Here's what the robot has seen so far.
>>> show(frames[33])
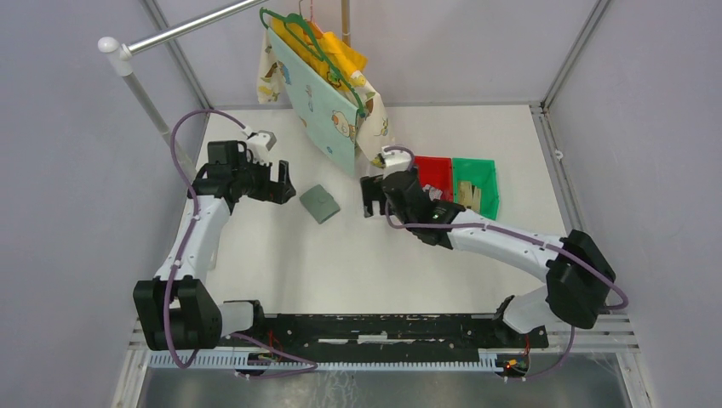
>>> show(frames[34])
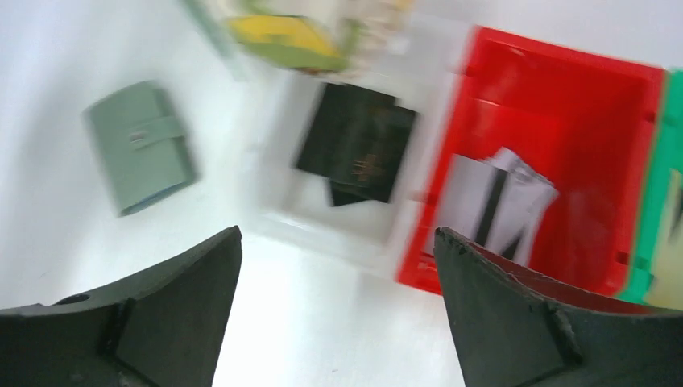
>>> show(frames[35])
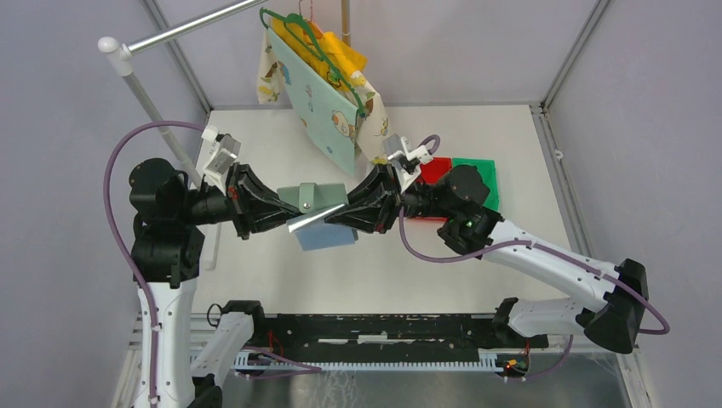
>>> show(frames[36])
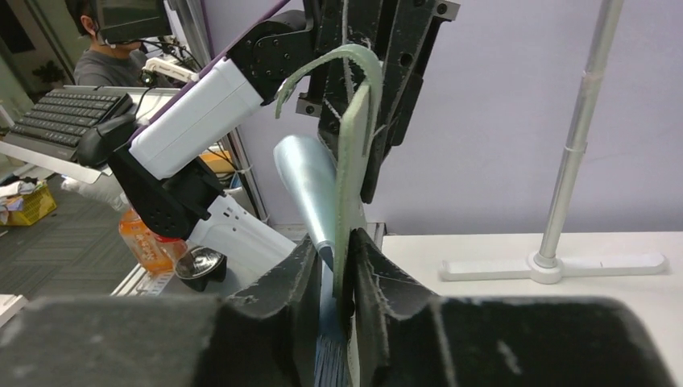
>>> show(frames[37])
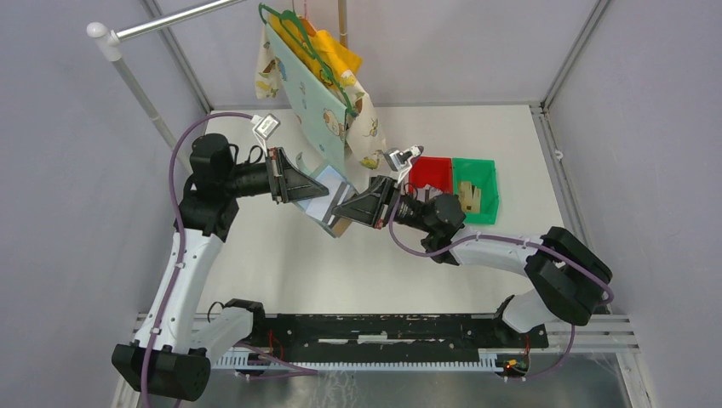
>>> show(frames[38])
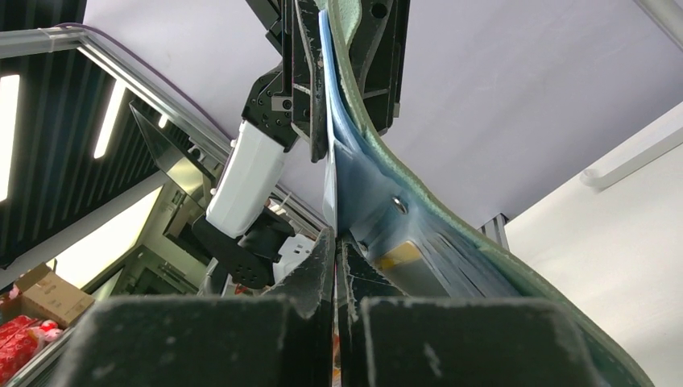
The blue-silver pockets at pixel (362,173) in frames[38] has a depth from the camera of 4.9 inches.
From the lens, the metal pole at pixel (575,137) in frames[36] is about 18.2 inches away.
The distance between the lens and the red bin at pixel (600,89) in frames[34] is 9.3 inches.
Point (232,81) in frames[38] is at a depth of 27.9 inches.
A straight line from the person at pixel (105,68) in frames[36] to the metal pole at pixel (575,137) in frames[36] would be 57.9 inches long.
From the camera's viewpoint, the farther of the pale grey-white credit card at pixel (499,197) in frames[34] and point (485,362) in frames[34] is the pale grey-white credit card at pixel (499,197) in frames[34].
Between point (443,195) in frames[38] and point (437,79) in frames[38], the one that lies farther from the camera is point (443,195) in frames[38].
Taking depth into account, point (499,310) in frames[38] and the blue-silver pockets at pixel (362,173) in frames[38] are 3.7 inches apart.
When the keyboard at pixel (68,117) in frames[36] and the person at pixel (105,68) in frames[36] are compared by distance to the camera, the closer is the keyboard.
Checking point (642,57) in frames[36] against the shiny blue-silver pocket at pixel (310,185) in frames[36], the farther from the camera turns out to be point (642,57) in frames[36].
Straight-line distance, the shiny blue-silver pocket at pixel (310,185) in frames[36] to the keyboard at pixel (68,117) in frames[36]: 26.4 inches.
